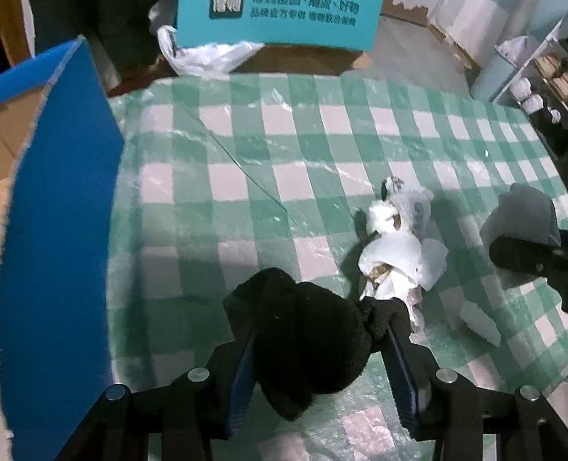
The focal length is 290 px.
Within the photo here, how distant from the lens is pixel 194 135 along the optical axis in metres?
0.233

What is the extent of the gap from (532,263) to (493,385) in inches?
5.57

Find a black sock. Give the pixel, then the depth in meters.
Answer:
[308, 337], 0.090 meters

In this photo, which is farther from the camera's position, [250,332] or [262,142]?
[262,142]

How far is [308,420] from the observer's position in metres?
0.160

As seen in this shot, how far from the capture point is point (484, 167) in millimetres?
301

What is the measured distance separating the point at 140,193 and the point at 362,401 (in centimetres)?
21.8

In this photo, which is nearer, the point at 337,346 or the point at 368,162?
the point at 337,346

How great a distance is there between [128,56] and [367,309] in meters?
0.837

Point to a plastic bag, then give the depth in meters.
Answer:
(198, 56), 0.379 meters

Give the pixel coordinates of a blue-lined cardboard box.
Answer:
[55, 227]

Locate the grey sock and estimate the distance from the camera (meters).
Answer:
(523, 218), 0.122 meters

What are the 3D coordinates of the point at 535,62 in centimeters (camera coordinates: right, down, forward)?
(90.7, -66.3, 64.5)

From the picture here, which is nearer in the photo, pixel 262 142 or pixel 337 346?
pixel 337 346

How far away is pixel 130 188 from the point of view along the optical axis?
0.653 ft

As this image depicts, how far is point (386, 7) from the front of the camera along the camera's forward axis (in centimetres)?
124.5

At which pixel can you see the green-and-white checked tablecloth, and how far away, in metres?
(275, 151), 0.250 metres

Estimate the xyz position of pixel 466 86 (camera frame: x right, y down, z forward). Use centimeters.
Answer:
(86.2, -72.6, 109.7)

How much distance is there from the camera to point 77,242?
5.34 inches

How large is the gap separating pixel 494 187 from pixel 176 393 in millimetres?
380

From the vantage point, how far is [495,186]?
29.3cm

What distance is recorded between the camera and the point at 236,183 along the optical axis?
8.96 inches
